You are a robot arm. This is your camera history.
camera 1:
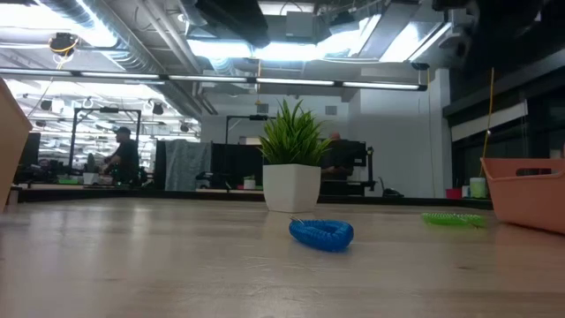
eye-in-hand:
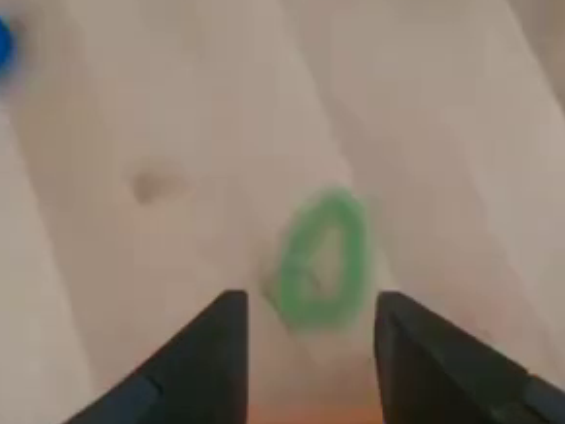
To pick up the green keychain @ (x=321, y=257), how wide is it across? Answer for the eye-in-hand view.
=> 1.6 inches
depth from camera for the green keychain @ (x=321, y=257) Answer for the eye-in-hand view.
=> 10.9 inches
